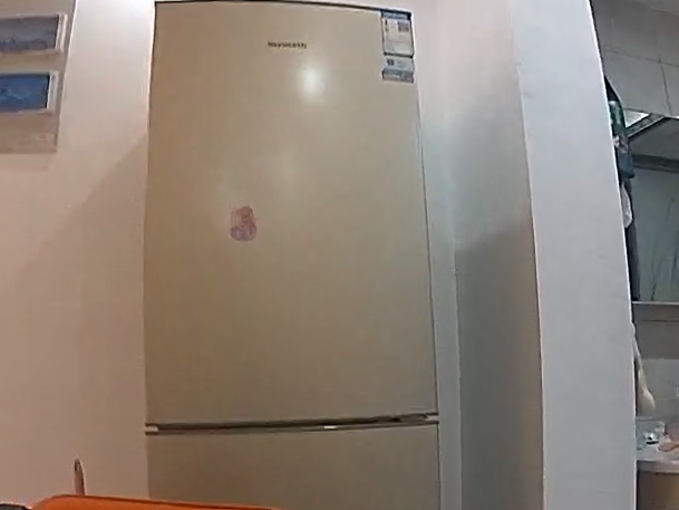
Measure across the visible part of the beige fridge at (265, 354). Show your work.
Physical size ≈ 51.7 cm
Opposite edges: (145, 358), (432, 349)
Apparent size = √((432 − 145)² + (358 − 349)²) = 287 px
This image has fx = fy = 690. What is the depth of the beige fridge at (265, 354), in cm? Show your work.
Depth = focal length × physical size / apparent size = 690 × 51.7 / 287 = 124.3 cm
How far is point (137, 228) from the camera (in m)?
1.677
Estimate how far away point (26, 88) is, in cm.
166.4
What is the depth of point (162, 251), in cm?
118.0
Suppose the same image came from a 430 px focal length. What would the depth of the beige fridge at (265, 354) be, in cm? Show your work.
Depth = focal length × physical size / apparent size = 430 × 51.7 / 287 = 77.5 cm
